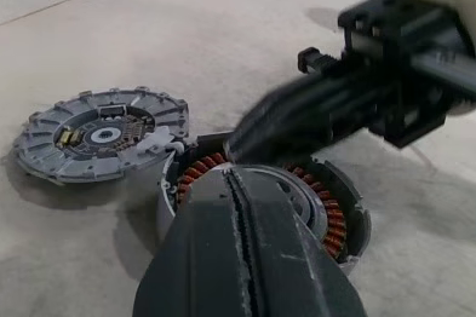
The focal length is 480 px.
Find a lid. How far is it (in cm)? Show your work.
Location: (96, 136)
Edge pixels: (15, 144), (187, 126)
Apparent size = √((187 − 15)² + (144 − 126)²) = 173 px
Real size ≈ 8.8 cm
Distance from the camera = focal length × real size ÷ apparent size = 480 × 8.8 ÷ 173 = 24.4 cm
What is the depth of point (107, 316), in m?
0.186
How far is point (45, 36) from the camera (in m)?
0.354
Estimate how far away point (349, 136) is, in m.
0.194
